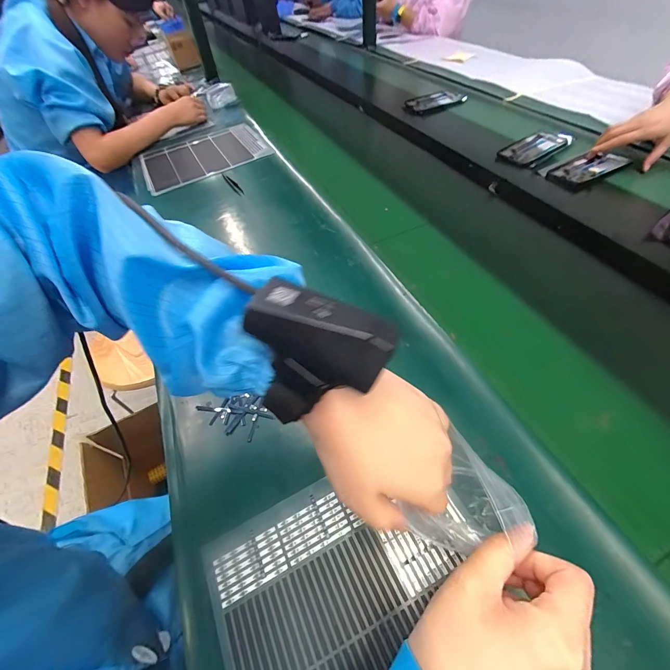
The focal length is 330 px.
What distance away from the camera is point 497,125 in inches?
38.54

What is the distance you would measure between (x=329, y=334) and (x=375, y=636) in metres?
0.261

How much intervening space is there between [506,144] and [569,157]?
0.130m

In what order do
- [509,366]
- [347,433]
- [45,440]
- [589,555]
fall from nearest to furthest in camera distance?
[347,433], [589,555], [509,366], [45,440]

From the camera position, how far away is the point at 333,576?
0.927 ft

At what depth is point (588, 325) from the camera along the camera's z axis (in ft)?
1.587

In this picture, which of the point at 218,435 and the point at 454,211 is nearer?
the point at 218,435

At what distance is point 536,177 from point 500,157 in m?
0.098

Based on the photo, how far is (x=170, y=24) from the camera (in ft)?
5.975

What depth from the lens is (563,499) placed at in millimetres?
298

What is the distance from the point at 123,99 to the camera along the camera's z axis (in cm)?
112.1

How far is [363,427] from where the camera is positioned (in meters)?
0.187

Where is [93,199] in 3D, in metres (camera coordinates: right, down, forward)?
(-0.124, -0.070, 0.169)

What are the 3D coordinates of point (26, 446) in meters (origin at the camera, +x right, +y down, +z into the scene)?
(-1.075, 0.387, 1.146)

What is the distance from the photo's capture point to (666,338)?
0.431m

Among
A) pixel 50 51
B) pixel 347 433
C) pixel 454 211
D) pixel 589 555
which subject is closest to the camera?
pixel 347 433

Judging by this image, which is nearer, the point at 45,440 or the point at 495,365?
the point at 495,365

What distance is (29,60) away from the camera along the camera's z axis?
2.711ft

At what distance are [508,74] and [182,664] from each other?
1609 mm

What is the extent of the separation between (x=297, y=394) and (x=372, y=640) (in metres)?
0.225

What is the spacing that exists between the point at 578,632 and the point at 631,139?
2.742ft

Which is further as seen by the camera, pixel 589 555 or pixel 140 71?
pixel 140 71

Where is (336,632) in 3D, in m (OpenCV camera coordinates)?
(0.001, 0.236, 0.261)
